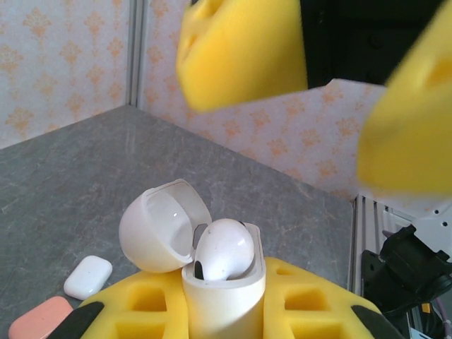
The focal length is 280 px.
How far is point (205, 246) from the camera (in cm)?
6.9
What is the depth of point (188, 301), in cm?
6.8
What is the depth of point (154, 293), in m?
0.07
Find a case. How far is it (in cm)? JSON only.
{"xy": [223, 296], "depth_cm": 6.2}
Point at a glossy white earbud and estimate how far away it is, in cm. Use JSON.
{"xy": [224, 248], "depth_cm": 6.8}
